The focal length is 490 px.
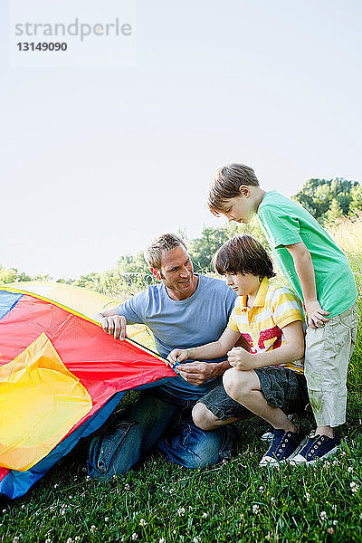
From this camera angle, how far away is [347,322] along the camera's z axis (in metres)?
2.44

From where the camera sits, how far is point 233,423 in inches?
113

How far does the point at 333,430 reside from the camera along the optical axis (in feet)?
8.05

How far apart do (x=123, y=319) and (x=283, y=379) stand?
974mm

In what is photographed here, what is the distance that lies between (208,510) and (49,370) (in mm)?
1191

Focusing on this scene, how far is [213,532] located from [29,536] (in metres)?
0.79

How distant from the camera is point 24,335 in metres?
2.87

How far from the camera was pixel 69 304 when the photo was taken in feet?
11.3

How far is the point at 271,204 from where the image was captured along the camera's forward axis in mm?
2389

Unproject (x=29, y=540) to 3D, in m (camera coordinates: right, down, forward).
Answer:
(-0.63, 1.11, 2.04)

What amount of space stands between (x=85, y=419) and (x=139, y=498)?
1.57 feet

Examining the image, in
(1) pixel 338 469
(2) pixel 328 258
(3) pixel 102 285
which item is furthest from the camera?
(3) pixel 102 285

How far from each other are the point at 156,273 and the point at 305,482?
1469 millimetres

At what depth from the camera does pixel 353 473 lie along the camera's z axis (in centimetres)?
203

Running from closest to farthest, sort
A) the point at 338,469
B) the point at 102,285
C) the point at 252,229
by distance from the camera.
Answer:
the point at 338,469
the point at 102,285
the point at 252,229

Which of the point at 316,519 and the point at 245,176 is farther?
the point at 245,176

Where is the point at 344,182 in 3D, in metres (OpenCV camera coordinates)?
(4.68, -2.55, 14.16)

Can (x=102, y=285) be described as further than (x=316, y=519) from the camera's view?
Yes

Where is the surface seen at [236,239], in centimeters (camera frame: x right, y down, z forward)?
(30, -18, 270)

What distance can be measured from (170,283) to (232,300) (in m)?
0.40

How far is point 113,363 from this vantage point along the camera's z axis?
282cm

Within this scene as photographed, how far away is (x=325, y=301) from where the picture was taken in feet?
7.91

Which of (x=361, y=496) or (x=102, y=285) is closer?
(x=361, y=496)
